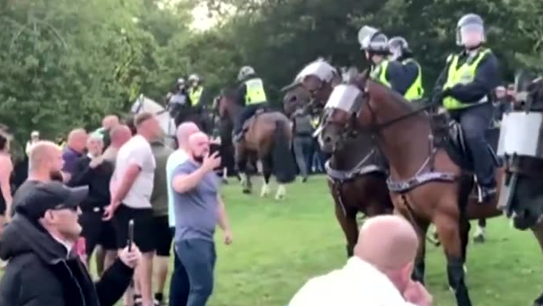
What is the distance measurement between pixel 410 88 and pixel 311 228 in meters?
5.73

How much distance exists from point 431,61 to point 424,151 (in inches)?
1086

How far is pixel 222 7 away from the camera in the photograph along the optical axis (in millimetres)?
40343

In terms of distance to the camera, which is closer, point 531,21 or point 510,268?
point 510,268

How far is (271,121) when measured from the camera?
24.2 m

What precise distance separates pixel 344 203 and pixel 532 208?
4.65 m

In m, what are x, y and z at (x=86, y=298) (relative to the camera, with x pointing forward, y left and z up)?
(5.28, 0.92, -0.72)

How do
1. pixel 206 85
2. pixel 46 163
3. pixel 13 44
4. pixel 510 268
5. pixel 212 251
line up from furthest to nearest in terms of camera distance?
pixel 206 85
pixel 13 44
pixel 510 268
pixel 212 251
pixel 46 163

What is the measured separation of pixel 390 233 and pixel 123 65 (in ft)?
123

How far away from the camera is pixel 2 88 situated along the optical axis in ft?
98.9

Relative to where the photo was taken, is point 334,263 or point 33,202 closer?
point 33,202

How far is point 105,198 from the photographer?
40.2ft

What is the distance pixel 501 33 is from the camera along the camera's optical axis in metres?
36.5

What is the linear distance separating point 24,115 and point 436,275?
63.2 feet

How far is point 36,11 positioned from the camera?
1233 inches

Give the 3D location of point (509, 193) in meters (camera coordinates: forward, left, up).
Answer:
(7.87, -1.77, -0.30)

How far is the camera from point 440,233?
35.6ft

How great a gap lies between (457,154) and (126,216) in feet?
11.9

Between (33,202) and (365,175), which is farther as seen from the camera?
(365,175)

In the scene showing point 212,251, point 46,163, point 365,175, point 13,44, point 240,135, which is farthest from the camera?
point 13,44

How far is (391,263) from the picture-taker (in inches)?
148

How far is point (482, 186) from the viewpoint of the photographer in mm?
10882

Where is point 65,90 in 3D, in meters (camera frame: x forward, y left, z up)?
(31.87, 6.19, 1.88)
